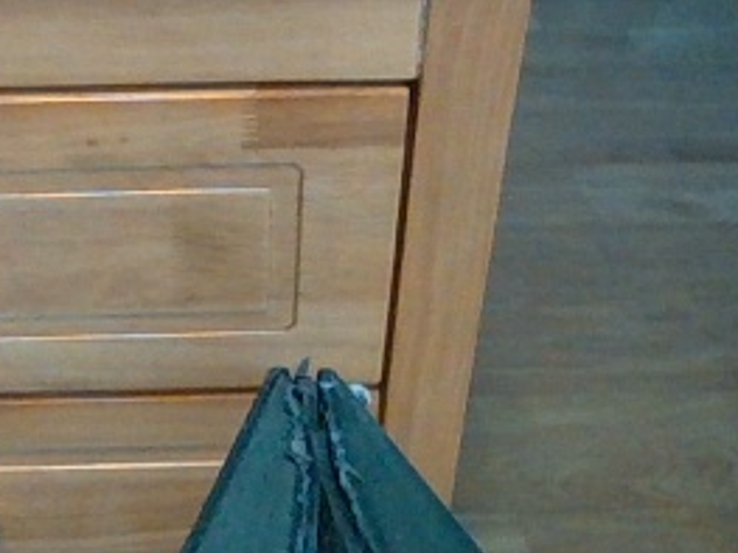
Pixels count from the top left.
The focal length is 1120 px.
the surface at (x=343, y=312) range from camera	0.467 meters.
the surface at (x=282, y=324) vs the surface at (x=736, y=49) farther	The surface at (x=736, y=49).
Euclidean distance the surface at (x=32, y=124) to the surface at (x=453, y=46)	0.154 meters.
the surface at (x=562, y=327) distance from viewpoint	0.939 meters.
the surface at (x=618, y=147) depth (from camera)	1.172 meters.
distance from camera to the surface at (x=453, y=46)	0.400 meters.
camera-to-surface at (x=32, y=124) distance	0.391 meters.
